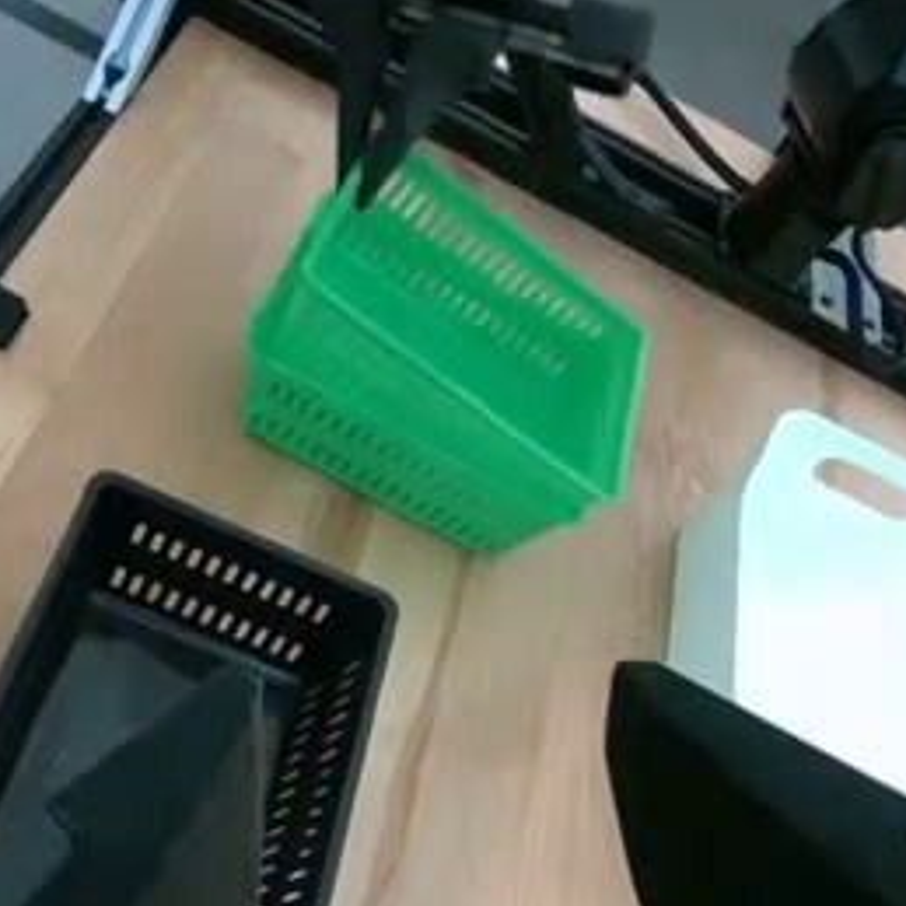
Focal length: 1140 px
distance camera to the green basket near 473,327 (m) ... 0.518
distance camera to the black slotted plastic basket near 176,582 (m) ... 0.395
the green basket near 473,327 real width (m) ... 0.157
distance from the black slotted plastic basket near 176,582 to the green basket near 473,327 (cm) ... 20.3
